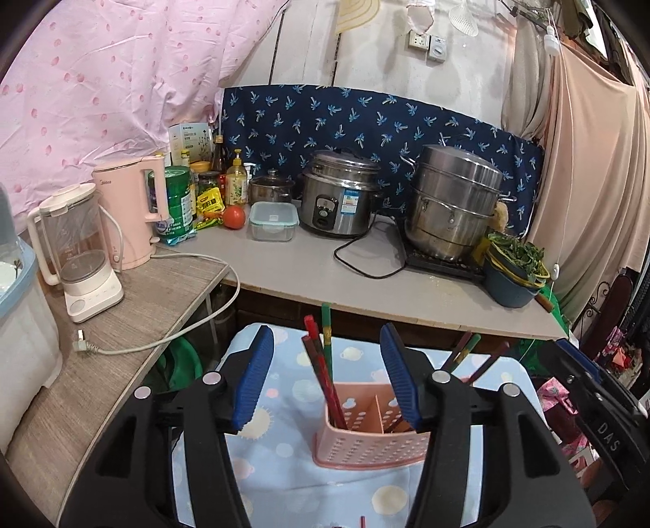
Q1. Do you see a dotted blue cloth anywhere? Yes or no?
A1. Yes.

Q2. distance camera point (179, 413)
A2. Estimated at 6.1 cm.

